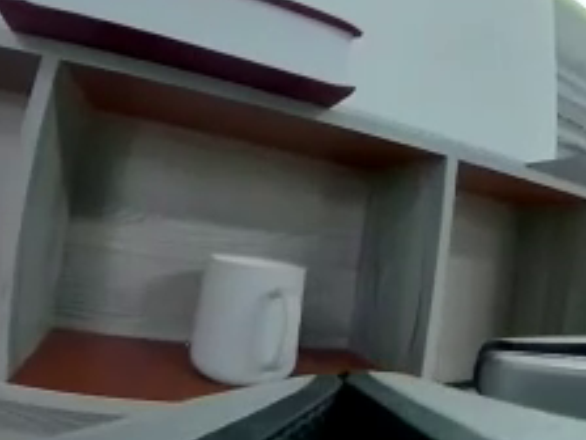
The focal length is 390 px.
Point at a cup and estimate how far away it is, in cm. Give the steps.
Location: (244, 315)
Edge pixels: (195, 316), (299, 327)
Apparent size = √((299 - 195)² + (327 - 316)²) = 105 px
Actual size ≈ 7.9 cm
Distance from the camera = focal length × actual size / apparent size = 390 × 7.9 / 105 = 29.3 cm
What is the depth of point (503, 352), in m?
0.165
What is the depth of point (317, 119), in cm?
28.5
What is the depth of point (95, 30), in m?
0.197
